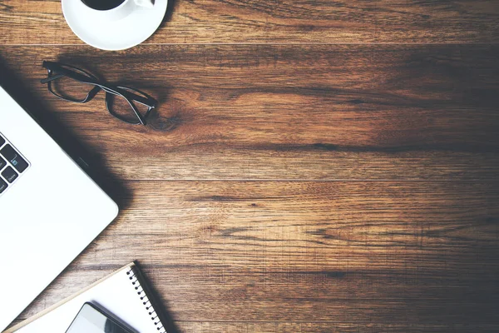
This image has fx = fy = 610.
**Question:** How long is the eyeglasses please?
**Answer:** Roughly 14.0 centimetres at its longest.

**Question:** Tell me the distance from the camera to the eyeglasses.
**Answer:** About 72.7 centimetres.

